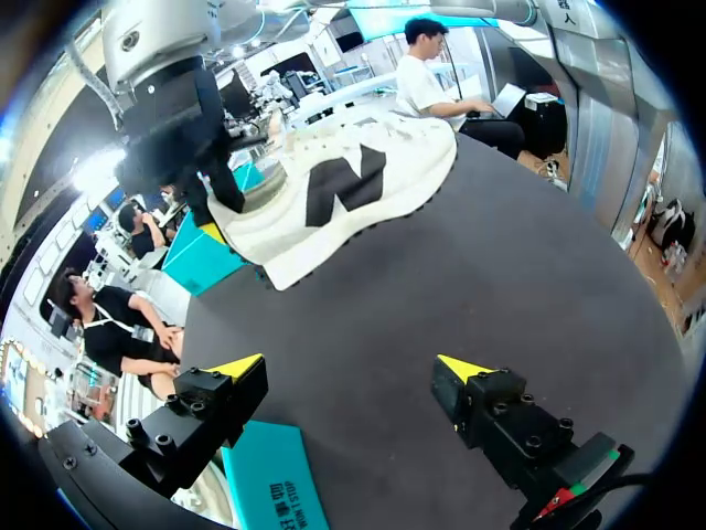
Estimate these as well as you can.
> Could you work out the distance between the surface at <172, 284> and the surface at <288, 276>? Roughly is fine. Tell me briefly.
Close to 330 cm.
> Do you think the surface at <172, 284> or the surface at <471, 94> is closer to the camera? Tell me briefly.
Should be the surface at <471, 94>.
> how much further back is the surface at <339, 282> compared to the surface at <394, 452>
Roughly is fine. Tell me briefly.
Estimated 19 cm.
> Depth estimate for the surface at <537, 172>, please. Roughly is fine. Tell me briefly.
I'd estimate 134 cm.
> how far between the surface at <218, 299> and the surface at <471, 94>
Roughly is fine. Tell me briefly.
Just about 224 cm.
